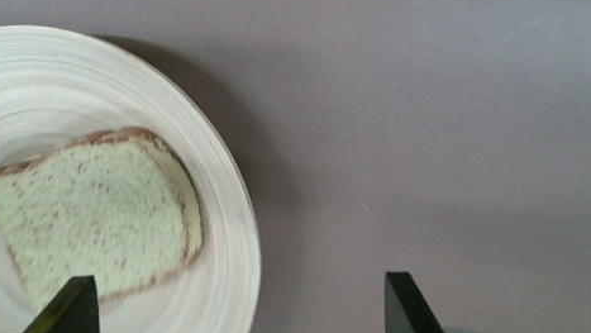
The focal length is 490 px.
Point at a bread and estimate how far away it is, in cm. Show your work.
Position in the image: (101, 210)
Opposite edges: (8, 250), (193, 185)
Apparent size = sqrt((193 - 8)**2 + (250 - 185)**2) = 196 px
Physical size ~ 13.0 cm
Depth = focal length * physical size / apparent size = 490 * 13.0 / 196 = 32.5 cm
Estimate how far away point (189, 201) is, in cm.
30.7
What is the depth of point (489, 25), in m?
0.310
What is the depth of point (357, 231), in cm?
33.6
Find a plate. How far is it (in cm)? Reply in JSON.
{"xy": [209, 179], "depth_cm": 30.2}
